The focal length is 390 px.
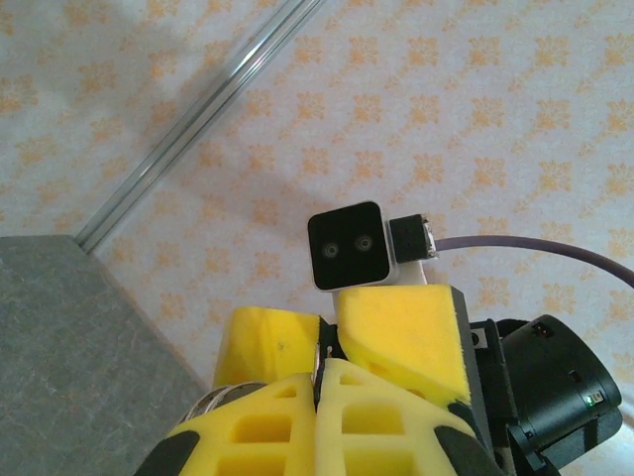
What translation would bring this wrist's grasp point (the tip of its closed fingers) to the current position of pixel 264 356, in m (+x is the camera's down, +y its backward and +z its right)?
(0.002, -0.027, -0.016)

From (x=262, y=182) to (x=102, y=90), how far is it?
0.897ft

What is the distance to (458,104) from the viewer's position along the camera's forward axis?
2.027 feet

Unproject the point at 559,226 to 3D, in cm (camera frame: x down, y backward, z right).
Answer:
(-1.9, -59.7, 38.1)

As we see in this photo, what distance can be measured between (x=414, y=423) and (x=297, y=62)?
68.4cm

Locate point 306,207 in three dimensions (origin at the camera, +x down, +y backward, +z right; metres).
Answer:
(-0.053, -0.667, -0.010)

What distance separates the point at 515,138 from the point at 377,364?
61.7 cm

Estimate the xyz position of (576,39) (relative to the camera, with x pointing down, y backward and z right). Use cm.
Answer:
(-30.1, -58.3, 39.8)

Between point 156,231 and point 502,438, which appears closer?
point 502,438

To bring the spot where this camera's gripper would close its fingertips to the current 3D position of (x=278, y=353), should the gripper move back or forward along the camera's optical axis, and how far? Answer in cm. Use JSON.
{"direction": "forward", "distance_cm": 3.4}

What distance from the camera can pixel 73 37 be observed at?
41.8 centimetres

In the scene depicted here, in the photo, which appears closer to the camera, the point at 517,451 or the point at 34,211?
the point at 517,451

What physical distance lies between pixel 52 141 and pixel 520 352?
0.575 metres

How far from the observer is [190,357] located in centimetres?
71.4

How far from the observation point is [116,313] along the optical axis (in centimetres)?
63.6

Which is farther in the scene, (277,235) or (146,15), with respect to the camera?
(277,235)

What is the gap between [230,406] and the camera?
7.3 centimetres

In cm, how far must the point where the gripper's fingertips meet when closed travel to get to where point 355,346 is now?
1.4

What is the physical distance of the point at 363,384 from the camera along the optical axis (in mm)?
80

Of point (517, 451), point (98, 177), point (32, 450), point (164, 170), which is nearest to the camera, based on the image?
point (517, 451)

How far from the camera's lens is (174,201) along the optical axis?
0.709 m

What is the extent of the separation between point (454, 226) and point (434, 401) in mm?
568

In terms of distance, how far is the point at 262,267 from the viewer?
684mm

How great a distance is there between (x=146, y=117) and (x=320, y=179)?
0.293 meters

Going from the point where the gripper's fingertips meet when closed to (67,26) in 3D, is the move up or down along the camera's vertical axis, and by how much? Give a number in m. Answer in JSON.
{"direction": "up", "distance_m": 0.257}

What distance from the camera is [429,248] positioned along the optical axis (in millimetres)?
186

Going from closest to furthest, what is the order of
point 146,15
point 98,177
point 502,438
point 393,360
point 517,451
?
point 393,360
point 502,438
point 517,451
point 146,15
point 98,177
